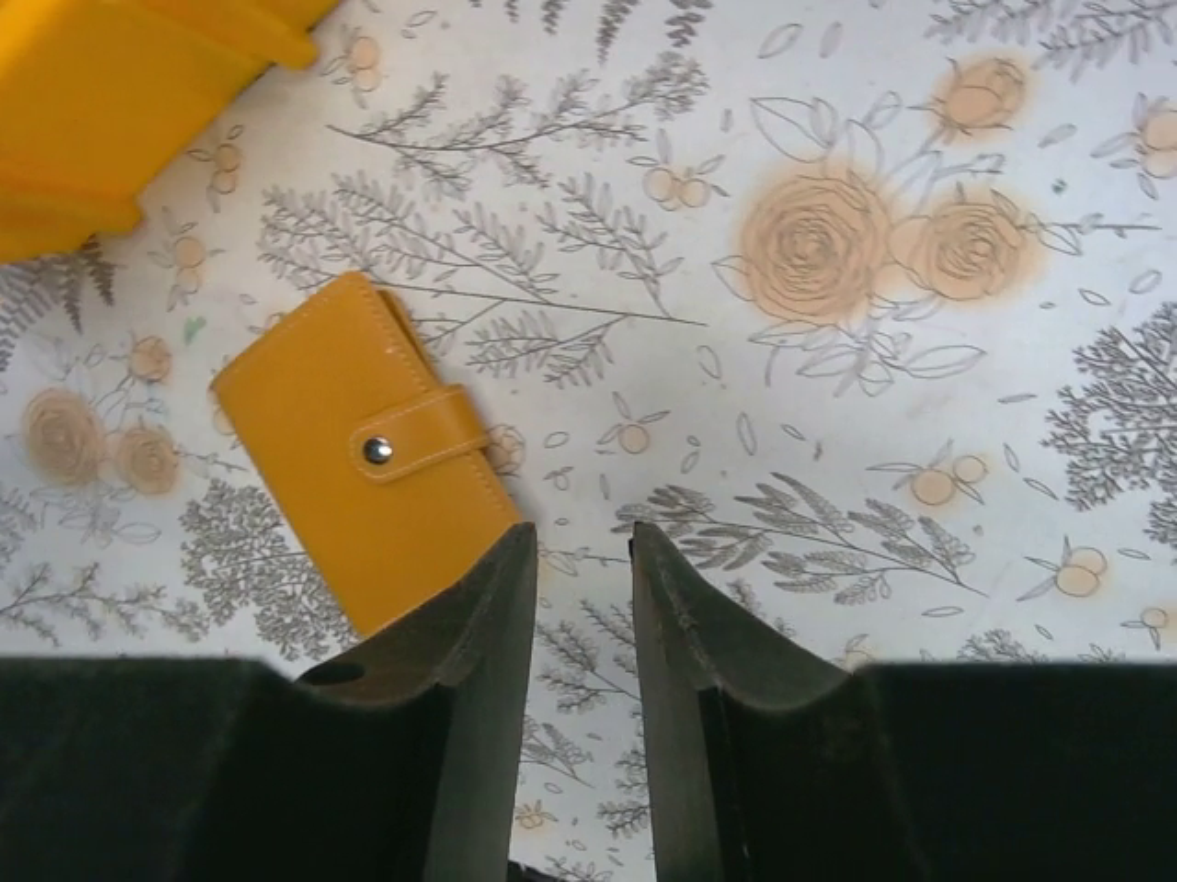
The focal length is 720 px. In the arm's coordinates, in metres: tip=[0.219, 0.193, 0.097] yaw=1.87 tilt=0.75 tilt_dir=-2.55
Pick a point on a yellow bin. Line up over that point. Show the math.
Yellow bin: pixel (113, 83)
Where the gripper would land: (652, 472)
Offset right in the picture ~ -0.144 m
Offset up in the picture ~ 0.111 m
Picture right, in the arm's axes = (cos(yaw), sin(yaw)) = (cos(1.87), sin(1.87)) = (-0.295, 0.956)
Picture up, in the arm's axes = (-sin(yaw), cos(yaw)) = (-0.956, -0.295)
Move = offset right * picture right + offset up * picture up = -0.144 * (-0.295, 0.956) + 0.111 * (-0.956, -0.295) = (-0.064, -0.170) m
New position = tip + move = (0.219, 0.193) + (-0.064, -0.170) = (0.155, 0.023) m
Length of the move = sqrt((-0.064)**2 + (-0.170)**2) = 0.182 m
Lined up to begin with (within 0.02 m)? 0.182 >= 0.02, so no
